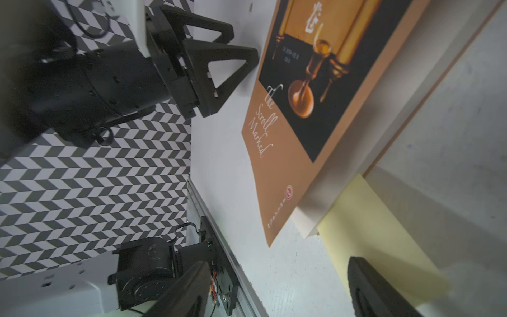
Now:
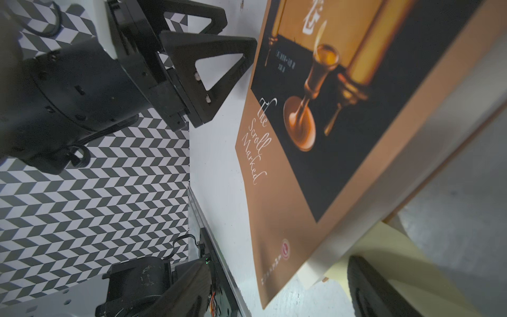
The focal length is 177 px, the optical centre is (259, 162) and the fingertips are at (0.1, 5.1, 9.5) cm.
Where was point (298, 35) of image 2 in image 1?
[301, 33]
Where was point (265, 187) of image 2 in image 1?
[272, 157]
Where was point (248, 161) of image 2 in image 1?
[255, 140]
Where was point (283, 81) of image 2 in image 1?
[288, 70]
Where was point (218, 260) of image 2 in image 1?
[219, 243]
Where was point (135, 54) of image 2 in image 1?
[163, 54]
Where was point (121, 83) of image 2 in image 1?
[148, 76]
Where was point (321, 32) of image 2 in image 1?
[319, 31]
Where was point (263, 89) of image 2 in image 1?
[270, 79]
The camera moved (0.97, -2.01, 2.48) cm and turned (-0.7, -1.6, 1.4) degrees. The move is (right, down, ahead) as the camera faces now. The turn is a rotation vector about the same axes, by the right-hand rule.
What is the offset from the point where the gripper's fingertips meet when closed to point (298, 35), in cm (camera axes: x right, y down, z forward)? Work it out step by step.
Same point in image 1: (301, 33)
Lens distortion: small
Corrected for the turn = (301, 33) rotated by (0.7, 1.6, -1.4) degrees = (303, 28)
Shift in y = 28 − 35 = -7 px, too small to triangulate
Depth by eye ≈ 9.4 cm
Right of the camera ≈ 2.1 cm
Down from the camera ≈ -6.3 cm
Offset = (right, down, depth) − fingertips = (2.1, -6.3, 9.4) − (0.1, 5.1, 9.5) = (2.0, -11.4, -0.1) cm
Between the fingers? no
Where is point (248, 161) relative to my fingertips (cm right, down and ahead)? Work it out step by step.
Same point in image 1: (255, 140)
Lens distortion: small, but non-square pixels can throw off triangulation
Depth by eye ≈ 15.7 cm
Right of the camera = (x − centre x) × depth ÷ focal length = (248 − 259) × 15.7 ÷ 177 = -1.0 cm
Down from the camera = (y − centre y) × depth ÷ focal length = (161 − 162) × 15.7 ÷ 177 = -0.1 cm
Offset = (right, down, depth) − fingertips = (-1.0, -0.1, 15.7) − (0.1, 5.1, 9.5) = (-1.1, -5.2, 6.2) cm
Between the fingers? no
